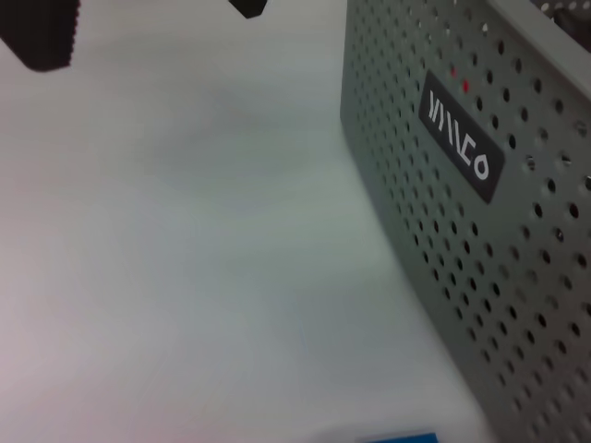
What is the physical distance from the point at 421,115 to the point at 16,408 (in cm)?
20.3

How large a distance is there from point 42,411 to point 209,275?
0.092 metres

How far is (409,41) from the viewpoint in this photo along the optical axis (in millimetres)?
215

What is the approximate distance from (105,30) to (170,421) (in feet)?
1.017

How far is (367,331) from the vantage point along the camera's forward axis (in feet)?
0.855

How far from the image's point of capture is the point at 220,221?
11.91 inches

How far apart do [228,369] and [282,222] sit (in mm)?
88

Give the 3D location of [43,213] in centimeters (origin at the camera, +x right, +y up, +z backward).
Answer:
(-13.8, 0.6, -30.3)

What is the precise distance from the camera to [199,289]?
274 mm

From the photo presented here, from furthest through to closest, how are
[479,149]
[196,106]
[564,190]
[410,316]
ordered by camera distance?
[196,106] → [410,316] → [479,149] → [564,190]

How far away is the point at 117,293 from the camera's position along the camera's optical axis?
0.271m

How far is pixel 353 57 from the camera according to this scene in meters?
0.295

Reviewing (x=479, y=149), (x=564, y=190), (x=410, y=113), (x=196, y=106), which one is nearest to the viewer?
(x=564, y=190)

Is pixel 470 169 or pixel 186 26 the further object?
pixel 186 26

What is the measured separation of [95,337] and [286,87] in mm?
211

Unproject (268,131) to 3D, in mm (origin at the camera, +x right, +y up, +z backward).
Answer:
(-21, 59, -352)

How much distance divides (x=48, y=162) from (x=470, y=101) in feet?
0.822

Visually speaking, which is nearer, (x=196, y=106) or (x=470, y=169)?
(x=470, y=169)

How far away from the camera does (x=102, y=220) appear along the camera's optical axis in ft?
0.987

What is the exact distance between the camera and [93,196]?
31.2 cm

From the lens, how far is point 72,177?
0.321 meters

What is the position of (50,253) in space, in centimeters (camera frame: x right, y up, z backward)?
(-12.7, -1.5, -28.6)

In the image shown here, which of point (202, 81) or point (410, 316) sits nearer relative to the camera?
point (410, 316)
